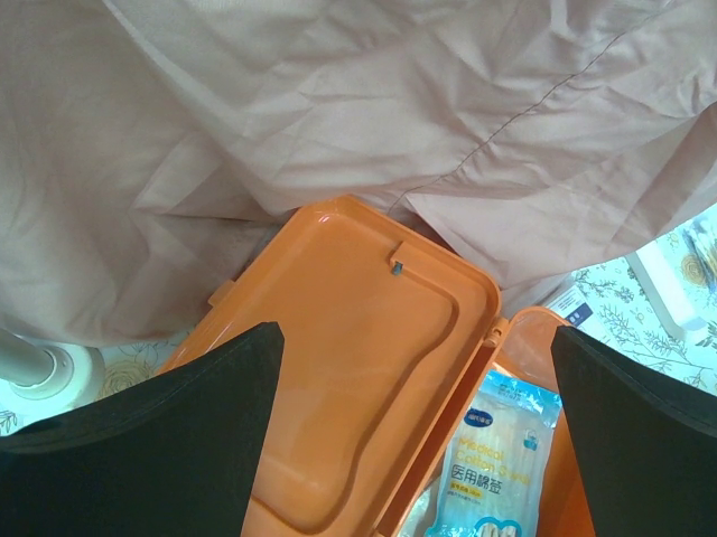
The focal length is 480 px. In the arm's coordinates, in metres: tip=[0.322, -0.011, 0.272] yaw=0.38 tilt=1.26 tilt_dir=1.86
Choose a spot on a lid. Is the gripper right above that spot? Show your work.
Lid: pixel (364, 336)
Going straight down, the gripper lands at: (352, 398)
Error right in the picture ~ 0.006 m
Error up in the picture ~ 0.042 m
Picture right, in the arm's axes = (cos(yaw), sin(yaw)) = (cos(0.38), sin(0.38)) = (0.929, 0.371)
Picture up, in the arm's axes = (-sin(yaw), cos(yaw)) = (-0.371, 0.929)
Move = error right * picture right + error up * picture up = 0.006 * (0.929, 0.371) + 0.042 * (-0.371, 0.929) = (-0.010, 0.041) m
New position = tip + move = (0.322, -0.011) + (-0.010, 0.041) = (0.312, 0.030) m
Length of the move = sqrt((-0.010)**2 + 0.041**2) = 0.042 m
Lined up (within 0.02 m)? 0.042 >= 0.02, so no
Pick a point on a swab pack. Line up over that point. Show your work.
Swab pack: pixel (504, 448)
Going straight down, the gripper lands at: (352, 398)
Error right in the picture ~ 0.135 m
Error up in the picture ~ -0.027 m
Picture right, in the arm's axes = (cos(yaw), sin(yaw)) = (cos(0.38), sin(0.38)) = (0.929, 0.371)
Picture up, in the arm's axes = (-sin(yaw), cos(yaw)) = (-0.371, 0.929)
Move = error right * picture right + error up * picture up = 0.135 * (0.929, 0.371) + (-0.027) * (-0.371, 0.929) = (0.135, 0.025) m
New position = tip + move = (0.322, -0.011) + (0.135, 0.025) = (0.457, 0.014) m
Length of the move = sqrt(0.135**2 + 0.025**2) = 0.137 m
Lined up to begin with (within 0.02 m)? 0.137 >= 0.02, so no
